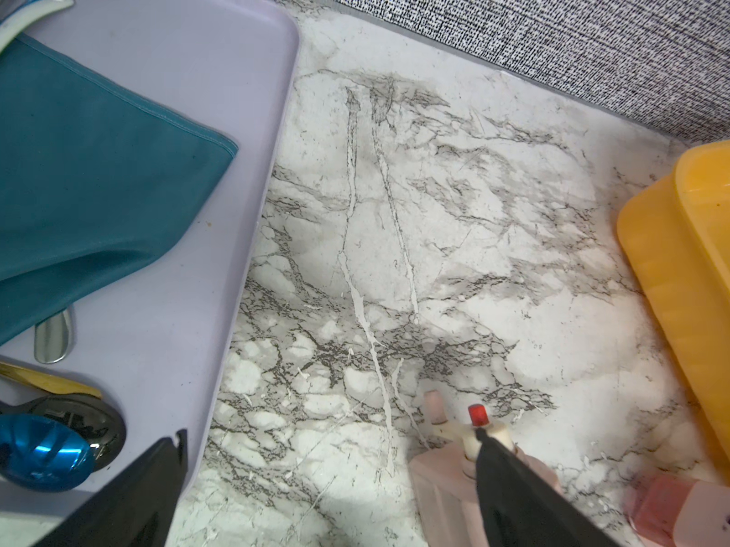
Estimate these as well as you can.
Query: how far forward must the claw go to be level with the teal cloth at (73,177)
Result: 15.2 cm
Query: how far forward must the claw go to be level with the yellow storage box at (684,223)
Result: 17.4 cm
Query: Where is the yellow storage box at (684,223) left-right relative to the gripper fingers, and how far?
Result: right by 29.0 cm
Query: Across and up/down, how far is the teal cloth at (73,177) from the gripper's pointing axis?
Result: left by 16.9 cm / up by 5.2 cm
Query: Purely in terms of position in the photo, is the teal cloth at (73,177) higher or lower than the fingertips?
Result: higher
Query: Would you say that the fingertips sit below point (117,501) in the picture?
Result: no
